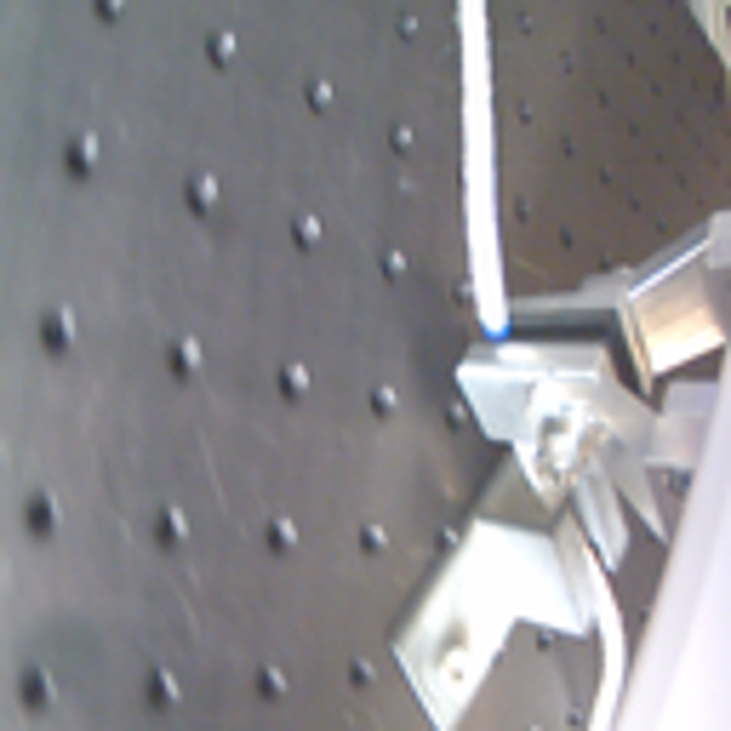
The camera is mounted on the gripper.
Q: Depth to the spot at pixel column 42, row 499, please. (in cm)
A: Somewhere near 10 centimeters.
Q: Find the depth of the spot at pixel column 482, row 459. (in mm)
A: Estimated at 162 millimeters.
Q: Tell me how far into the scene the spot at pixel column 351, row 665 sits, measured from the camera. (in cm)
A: Roughly 13 centimeters from the viewpoint.
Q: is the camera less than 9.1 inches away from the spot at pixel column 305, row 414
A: Yes
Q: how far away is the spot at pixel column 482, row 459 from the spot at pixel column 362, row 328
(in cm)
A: Straight line: 5 centimeters.
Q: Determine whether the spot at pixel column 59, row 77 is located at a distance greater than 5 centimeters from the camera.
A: Yes
